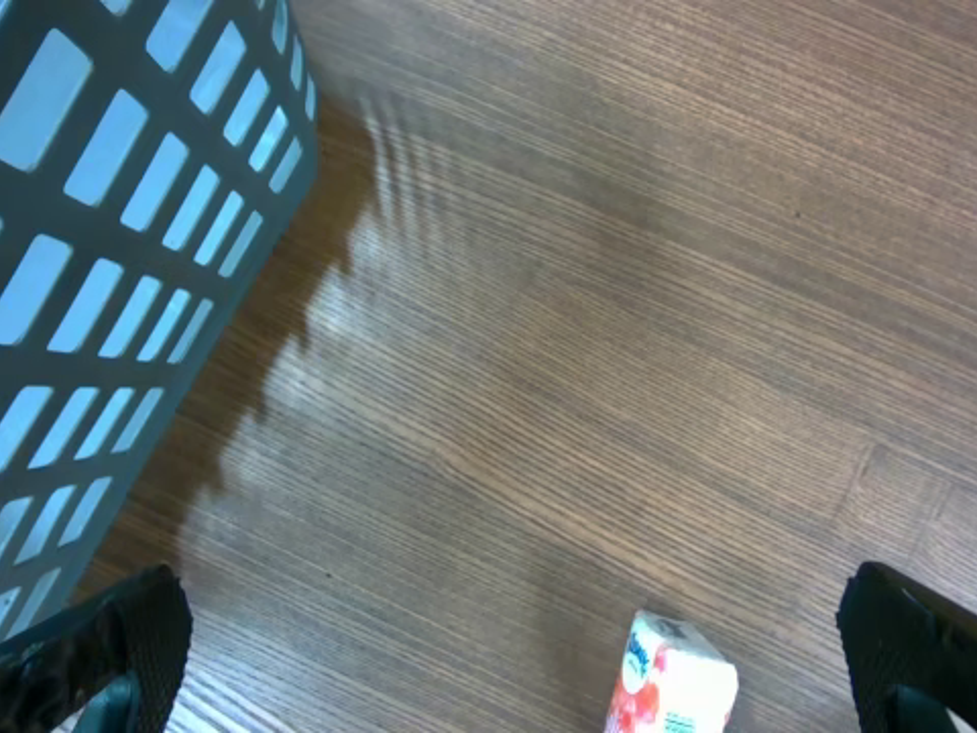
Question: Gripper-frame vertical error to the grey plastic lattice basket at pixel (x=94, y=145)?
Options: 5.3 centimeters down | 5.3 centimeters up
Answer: 5.3 centimeters up

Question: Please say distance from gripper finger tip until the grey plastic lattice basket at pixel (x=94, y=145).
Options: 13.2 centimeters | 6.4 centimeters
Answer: 13.2 centimeters

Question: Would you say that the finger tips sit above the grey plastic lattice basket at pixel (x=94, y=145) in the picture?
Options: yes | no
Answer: no

